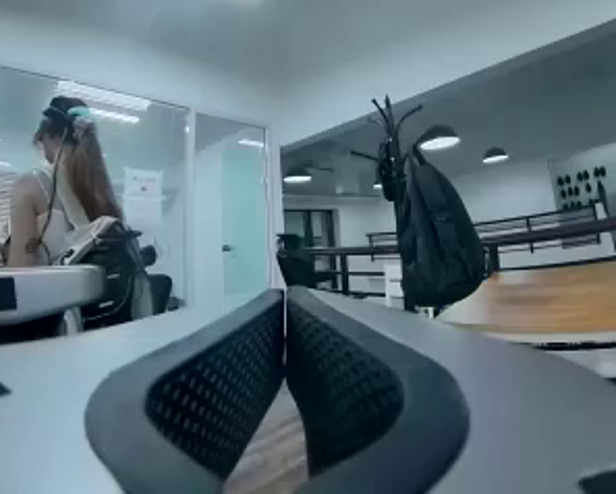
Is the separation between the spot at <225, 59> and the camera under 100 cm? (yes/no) no
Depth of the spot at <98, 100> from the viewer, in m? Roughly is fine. approximately 2.06 m
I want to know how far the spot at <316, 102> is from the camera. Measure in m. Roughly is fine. approximately 2.94 m
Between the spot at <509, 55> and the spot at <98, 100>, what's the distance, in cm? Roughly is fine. approximately 316 cm
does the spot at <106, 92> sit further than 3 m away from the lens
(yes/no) no
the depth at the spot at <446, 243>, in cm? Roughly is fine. approximately 109 cm
